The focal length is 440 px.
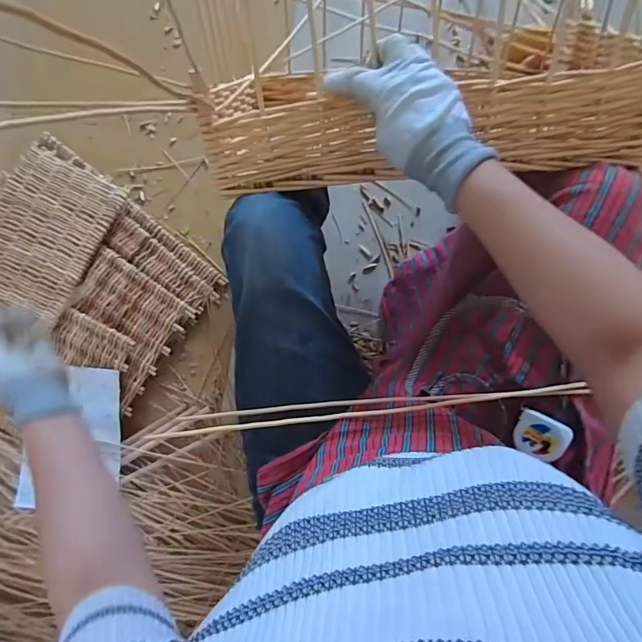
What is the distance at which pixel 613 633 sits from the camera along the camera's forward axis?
183 millimetres

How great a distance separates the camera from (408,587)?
21.8cm

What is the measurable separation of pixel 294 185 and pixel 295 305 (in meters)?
0.156

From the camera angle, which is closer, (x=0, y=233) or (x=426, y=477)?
(x=426, y=477)

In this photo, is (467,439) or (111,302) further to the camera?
(111,302)

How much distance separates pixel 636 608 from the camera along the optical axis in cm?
19.3

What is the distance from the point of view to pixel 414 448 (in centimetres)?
42.6

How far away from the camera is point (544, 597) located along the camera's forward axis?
0.202m

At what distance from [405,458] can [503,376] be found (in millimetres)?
231

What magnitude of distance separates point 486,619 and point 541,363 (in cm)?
35.2

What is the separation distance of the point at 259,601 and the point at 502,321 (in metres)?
0.407

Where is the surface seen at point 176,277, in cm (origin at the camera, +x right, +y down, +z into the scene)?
(-31.1, -8.9, 93.1)

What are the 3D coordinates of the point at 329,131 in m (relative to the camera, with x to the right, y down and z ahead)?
(0.008, -0.204, 0.500)

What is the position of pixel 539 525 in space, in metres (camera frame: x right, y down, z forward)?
(0.122, 0.116, 0.243)

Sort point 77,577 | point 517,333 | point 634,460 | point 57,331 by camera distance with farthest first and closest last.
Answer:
point 57,331
point 517,333
point 77,577
point 634,460

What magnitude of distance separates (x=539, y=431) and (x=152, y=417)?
2.484 ft

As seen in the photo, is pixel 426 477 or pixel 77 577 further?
pixel 77 577

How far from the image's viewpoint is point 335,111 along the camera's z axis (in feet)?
1.606

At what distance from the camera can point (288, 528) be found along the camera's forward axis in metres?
0.283

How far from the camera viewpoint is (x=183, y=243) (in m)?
0.962

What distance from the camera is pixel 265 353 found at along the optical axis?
47.8 cm

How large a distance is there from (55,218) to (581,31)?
0.993m

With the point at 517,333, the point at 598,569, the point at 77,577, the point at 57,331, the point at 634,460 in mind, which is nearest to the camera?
the point at 598,569
